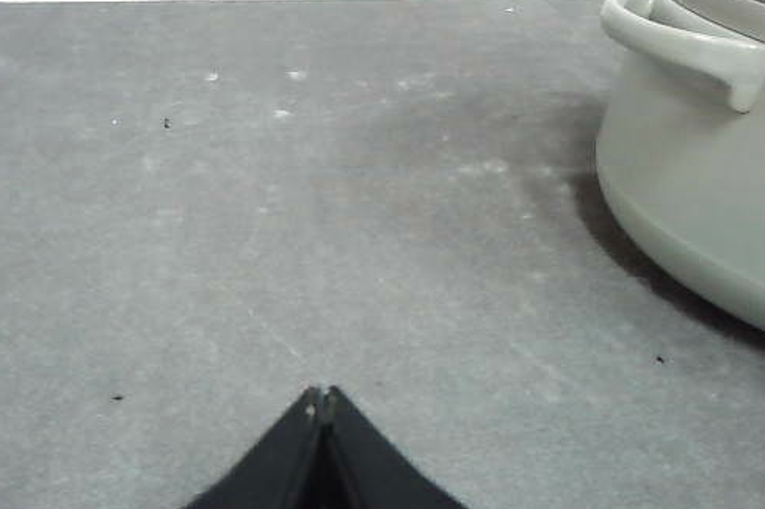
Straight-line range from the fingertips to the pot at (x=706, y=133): 8.7 in.
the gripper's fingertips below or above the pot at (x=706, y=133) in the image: Below.
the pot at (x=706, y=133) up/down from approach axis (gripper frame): 0.9 in up.
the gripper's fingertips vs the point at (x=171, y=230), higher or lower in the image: Lower.
